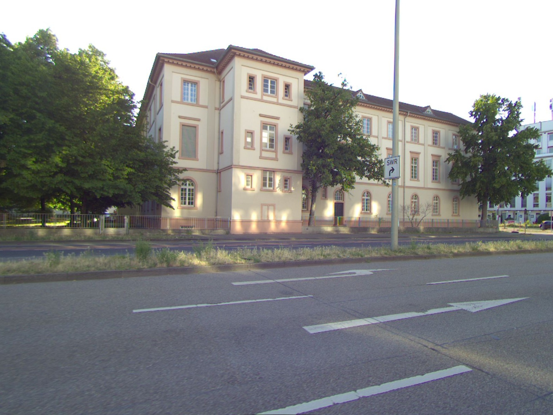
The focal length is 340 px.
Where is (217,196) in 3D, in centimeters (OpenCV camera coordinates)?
(-467, -81, 2729)

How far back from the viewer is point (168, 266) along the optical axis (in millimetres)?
7896

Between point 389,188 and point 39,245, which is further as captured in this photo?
point 389,188

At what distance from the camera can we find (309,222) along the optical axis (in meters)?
29.0

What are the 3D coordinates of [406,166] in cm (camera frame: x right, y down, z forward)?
(1476, -448, 3839)

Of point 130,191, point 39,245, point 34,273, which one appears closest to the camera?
point 34,273

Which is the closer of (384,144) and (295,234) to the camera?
(295,234)

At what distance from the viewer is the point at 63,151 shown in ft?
61.5

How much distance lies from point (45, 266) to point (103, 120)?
1552cm

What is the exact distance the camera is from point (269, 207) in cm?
2594

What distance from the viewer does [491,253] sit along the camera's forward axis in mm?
12794

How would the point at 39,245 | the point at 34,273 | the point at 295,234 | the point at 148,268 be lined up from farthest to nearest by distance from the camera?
the point at 295,234, the point at 39,245, the point at 148,268, the point at 34,273

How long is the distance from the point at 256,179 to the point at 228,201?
266 cm

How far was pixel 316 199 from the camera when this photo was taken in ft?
106

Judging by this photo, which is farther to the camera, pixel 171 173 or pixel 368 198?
pixel 368 198

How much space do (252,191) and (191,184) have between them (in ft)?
17.6

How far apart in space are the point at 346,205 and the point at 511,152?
1791 centimetres

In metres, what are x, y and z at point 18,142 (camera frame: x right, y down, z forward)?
(-13.60, -3.30, 18.20)

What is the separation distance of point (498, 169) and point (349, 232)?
781 inches

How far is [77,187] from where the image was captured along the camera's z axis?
19.7 metres

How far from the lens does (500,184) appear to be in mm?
36404

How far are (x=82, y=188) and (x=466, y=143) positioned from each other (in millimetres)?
39229

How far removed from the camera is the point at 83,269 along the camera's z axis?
711 centimetres
